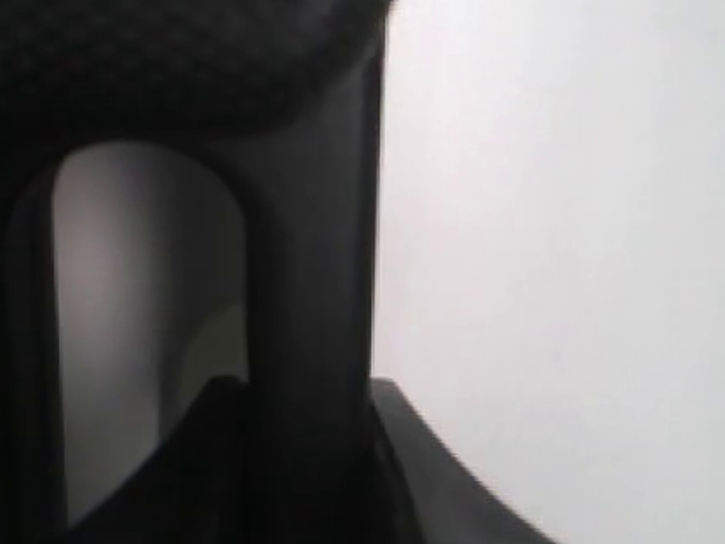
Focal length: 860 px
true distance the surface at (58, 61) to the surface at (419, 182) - 86 millimeters
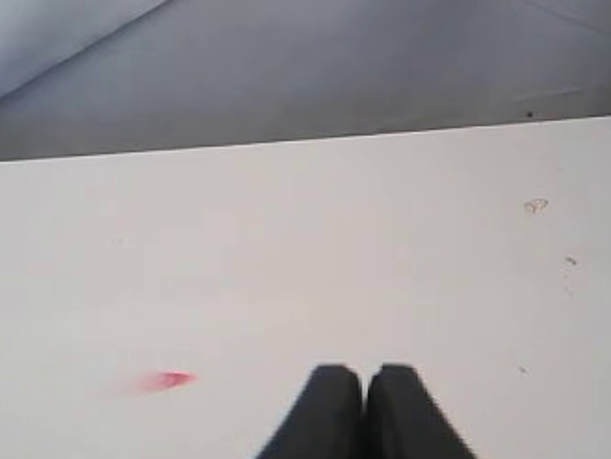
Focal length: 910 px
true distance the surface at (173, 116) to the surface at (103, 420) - 605 millimeters
